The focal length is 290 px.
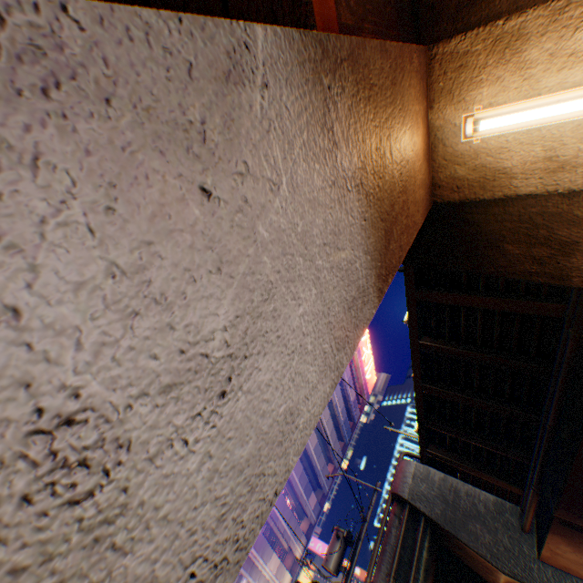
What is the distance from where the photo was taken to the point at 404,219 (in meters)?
2.48

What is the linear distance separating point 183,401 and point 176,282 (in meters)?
0.31

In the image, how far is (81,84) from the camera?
0.53m

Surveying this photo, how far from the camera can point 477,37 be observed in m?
2.54

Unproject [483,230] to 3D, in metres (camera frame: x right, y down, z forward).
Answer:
(2.71, -0.86, 4.12)

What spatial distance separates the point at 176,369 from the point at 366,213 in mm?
1413

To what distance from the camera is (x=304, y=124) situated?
3.73 ft

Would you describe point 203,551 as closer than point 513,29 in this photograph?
Yes

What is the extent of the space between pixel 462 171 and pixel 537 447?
8409 millimetres

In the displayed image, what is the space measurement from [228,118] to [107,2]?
56 centimetres

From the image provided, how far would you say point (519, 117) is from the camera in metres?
2.58

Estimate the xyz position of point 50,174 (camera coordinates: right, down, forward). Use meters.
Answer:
(-0.42, -0.20, 0.50)

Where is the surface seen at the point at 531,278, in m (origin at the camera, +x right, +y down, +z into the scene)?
(3.28, -0.18, 3.99)

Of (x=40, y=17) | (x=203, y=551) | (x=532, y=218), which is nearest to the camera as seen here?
(x=40, y=17)

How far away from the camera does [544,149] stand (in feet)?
8.88

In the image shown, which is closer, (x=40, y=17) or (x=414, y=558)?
(x=40, y=17)

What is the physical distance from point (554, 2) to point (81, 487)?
3.93 metres

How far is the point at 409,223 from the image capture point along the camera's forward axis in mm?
2623

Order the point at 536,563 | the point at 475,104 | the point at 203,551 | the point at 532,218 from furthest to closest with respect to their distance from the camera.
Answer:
the point at 536,563, the point at 532,218, the point at 475,104, the point at 203,551

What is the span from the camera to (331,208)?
1.36 metres

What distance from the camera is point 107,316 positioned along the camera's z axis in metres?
0.59

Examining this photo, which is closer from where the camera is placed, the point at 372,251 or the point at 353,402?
the point at 372,251

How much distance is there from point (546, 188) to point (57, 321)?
3.87 m
